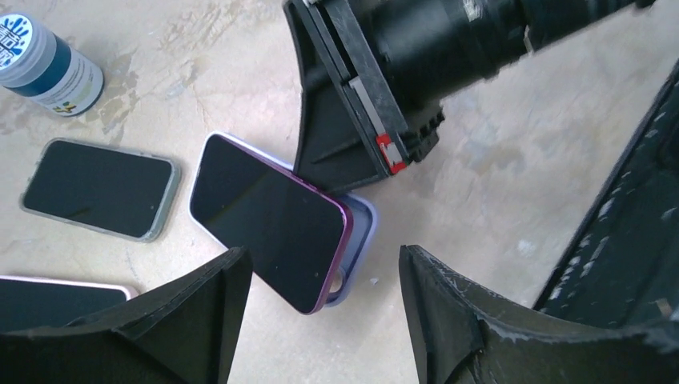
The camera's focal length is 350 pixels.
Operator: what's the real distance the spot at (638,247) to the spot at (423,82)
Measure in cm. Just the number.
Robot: 19.2
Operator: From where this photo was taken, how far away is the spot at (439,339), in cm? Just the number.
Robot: 9.8
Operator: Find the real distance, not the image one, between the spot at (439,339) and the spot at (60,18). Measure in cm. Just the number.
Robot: 51.6
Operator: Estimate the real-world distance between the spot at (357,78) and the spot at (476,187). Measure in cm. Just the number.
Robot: 14.4
